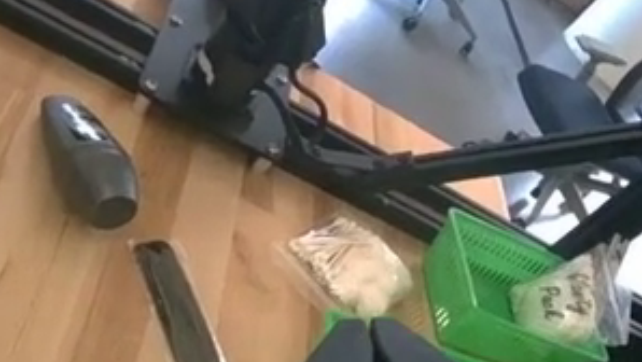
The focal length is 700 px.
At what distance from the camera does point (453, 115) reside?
2.98 m

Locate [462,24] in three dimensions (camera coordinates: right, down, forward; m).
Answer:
(0.714, -0.786, 3.604)

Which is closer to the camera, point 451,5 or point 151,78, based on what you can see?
point 151,78

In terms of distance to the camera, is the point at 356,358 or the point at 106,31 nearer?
the point at 356,358

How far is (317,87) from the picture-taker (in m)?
0.73

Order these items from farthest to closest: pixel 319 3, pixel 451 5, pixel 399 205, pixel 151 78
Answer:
pixel 451 5
pixel 399 205
pixel 151 78
pixel 319 3

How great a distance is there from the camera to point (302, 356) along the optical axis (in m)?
0.47

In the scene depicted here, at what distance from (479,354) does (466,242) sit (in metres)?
0.10

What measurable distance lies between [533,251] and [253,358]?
12.11 inches

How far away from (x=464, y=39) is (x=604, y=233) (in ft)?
10.25

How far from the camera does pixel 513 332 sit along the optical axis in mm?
538

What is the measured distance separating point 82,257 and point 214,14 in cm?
30.5

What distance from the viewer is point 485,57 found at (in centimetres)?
364.5

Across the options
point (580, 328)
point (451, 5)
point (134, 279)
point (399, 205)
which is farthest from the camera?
point (451, 5)

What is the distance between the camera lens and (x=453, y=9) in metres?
3.58

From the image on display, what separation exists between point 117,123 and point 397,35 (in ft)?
9.19

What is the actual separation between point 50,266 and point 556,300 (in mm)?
417

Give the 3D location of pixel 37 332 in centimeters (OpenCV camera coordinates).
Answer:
(-15.4, 8.2, 37.1)

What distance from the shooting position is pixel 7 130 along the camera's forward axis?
455 mm

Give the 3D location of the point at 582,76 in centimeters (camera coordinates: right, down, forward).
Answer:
(107.5, -42.6, 290.9)

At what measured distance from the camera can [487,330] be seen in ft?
1.75

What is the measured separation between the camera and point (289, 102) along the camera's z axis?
0.62 m

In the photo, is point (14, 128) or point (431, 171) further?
point (431, 171)
